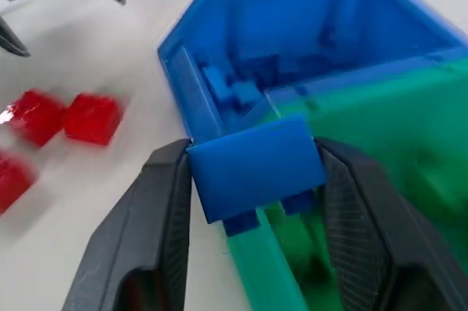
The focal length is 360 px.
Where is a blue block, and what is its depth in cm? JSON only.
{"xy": [256, 167], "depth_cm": 9.2}
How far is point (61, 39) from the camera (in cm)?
32.4
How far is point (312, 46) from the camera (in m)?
0.31
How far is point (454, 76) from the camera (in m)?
0.20
